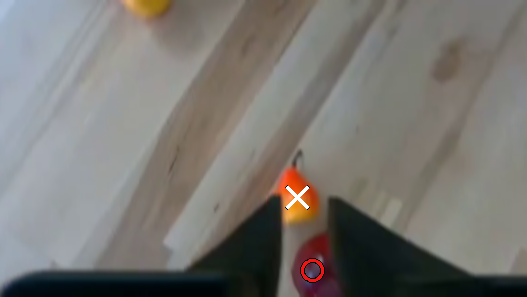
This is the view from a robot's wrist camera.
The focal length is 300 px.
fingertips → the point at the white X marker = 0.078 meters
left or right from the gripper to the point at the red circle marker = right
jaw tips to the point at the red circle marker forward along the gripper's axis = 0.045 meters
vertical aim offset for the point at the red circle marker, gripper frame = down: 0.064 meters
